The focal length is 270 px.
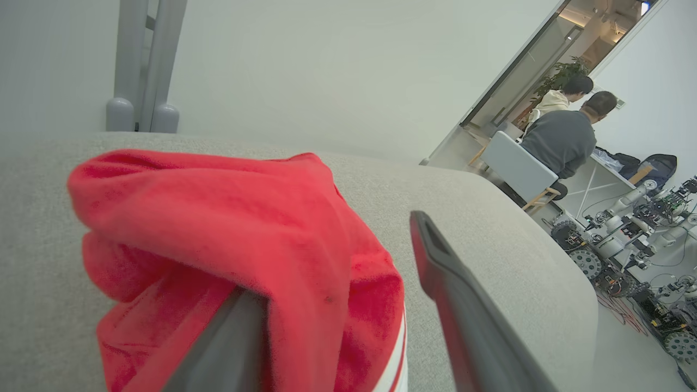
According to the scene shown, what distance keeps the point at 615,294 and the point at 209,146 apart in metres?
3.03

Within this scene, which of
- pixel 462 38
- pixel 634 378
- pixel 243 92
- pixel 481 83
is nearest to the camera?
pixel 243 92

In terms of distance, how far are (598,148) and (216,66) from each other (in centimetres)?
389.0

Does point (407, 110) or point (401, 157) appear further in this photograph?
point (401, 157)

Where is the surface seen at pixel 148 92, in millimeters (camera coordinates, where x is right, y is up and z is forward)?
(-361, 184, 475)

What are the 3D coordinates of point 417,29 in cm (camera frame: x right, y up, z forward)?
(17.3, 41.2, 66.0)

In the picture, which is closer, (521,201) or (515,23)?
(515,23)

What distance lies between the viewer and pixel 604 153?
2863mm

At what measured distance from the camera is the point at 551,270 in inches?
21.73

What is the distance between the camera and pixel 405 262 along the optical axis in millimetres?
298

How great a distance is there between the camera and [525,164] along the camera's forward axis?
2.12 metres

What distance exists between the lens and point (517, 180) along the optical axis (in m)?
2.19

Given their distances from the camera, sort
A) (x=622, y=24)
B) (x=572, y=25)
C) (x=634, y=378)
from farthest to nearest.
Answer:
(x=572, y=25)
(x=622, y=24)
(x=634, y=378)

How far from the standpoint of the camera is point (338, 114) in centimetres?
73.7

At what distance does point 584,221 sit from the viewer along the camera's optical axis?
2208 mm

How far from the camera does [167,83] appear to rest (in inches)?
18.88

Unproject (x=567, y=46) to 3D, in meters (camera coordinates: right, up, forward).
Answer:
(2.925, 1.987, 3.457)

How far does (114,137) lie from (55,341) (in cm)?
19.2

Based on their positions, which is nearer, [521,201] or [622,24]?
[521,201]

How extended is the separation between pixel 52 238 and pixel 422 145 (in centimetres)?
106.6

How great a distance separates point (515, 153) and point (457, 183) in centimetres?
192.7

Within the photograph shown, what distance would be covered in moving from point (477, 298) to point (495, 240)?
0.49 m

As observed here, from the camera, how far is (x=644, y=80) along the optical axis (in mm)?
2654
